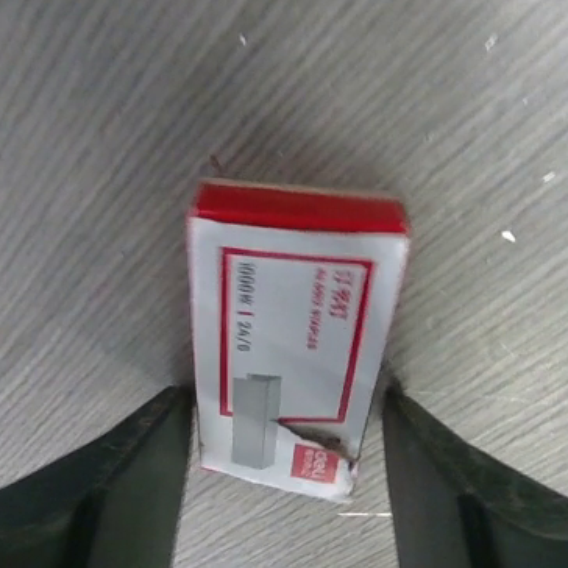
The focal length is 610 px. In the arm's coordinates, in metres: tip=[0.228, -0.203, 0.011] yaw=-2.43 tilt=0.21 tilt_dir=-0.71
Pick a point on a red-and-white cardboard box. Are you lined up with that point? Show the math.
Red-and-white cardboard box: at (295, 266)
Spot straight below the gripper: (284, 399)
Gap right in the picture ≈ 0.003 m
Gap up in the picture ≈ 0.049 m
Picture right, in the arm's axes = (cos(yaw), sin(yaw)) = (cos(-2.43), sin(-2.43)) = (-0.757, -0.653)
Picture up, in the arm's axes = (-sin(yaw), cos(yaw)) = (0.653, -0.757)
Move = gap right · picture right + gap up · picture up = 0.003 · (-0.757, -0.653) + 0.049 · (0.653, -0.757) = (0.030, -0.039) m
Goal = tip + move = (0.228, -0.203) + (0.030, -0.039) = (0.258, -0.242) m
Distance to move = √(0.030² + (-0.039)²) = 0.049 m
Lined up (within 0.02 m)? 0.049 ≥ 0.02, so no
